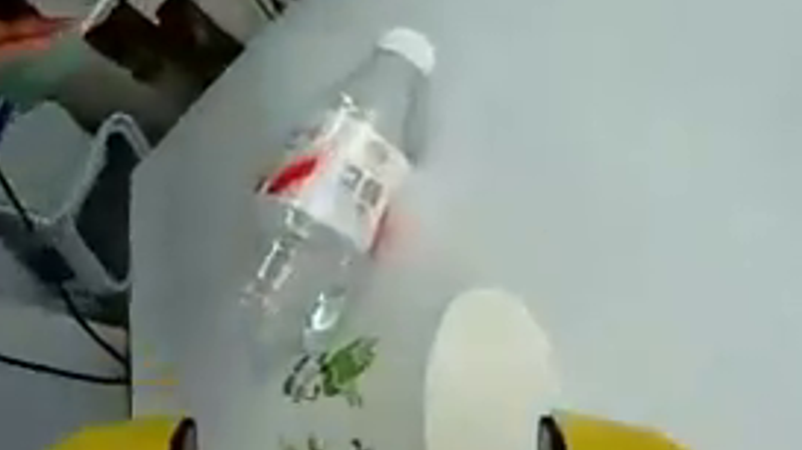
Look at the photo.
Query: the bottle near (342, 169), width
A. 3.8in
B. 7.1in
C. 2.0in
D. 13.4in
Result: C.
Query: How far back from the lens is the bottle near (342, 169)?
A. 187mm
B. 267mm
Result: B.
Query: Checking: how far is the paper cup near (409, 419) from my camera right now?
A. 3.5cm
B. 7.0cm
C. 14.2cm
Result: C.
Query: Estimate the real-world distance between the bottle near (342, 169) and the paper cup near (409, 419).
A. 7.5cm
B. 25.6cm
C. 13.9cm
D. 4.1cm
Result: C.
